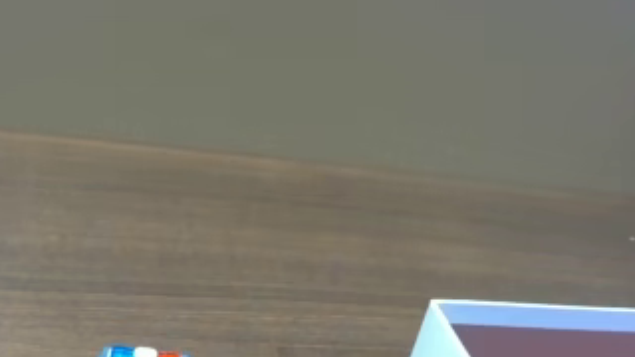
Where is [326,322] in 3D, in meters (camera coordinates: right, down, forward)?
(0.005, 0.092, 0.412)

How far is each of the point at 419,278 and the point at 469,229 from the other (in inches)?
4.38

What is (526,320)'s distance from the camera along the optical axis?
297 mm

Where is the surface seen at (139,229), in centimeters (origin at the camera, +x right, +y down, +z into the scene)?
(-13.3, 3.8, 46.9)

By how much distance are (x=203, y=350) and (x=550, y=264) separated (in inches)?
12.33

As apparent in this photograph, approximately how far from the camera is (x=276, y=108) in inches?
24.12

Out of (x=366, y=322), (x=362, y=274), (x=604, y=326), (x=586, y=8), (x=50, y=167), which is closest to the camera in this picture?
(x=604, y=326)

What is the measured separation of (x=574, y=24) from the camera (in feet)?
2.04

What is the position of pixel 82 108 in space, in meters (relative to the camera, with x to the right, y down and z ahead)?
(-0.218, -0.066, 0.580)

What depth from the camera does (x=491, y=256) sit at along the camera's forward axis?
53.9 centimetres

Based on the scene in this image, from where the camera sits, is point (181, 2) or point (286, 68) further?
point (286, 68)

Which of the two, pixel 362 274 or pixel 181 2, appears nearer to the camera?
pixel 362 274

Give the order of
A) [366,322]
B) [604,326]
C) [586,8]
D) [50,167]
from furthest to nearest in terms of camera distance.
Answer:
[586,8] > [50,167] > [366,322] > [604,326]

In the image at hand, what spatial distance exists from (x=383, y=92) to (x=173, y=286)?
0.30m

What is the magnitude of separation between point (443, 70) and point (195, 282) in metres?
0.33

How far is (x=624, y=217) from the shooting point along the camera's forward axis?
0.67m

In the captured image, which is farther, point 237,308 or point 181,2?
point 181,2

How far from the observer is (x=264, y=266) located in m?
0.46

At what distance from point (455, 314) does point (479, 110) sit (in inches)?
15.44

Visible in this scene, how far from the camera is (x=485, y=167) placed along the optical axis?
679 mm

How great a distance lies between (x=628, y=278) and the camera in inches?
21.69

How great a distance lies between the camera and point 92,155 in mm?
566

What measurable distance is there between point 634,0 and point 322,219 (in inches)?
13.46
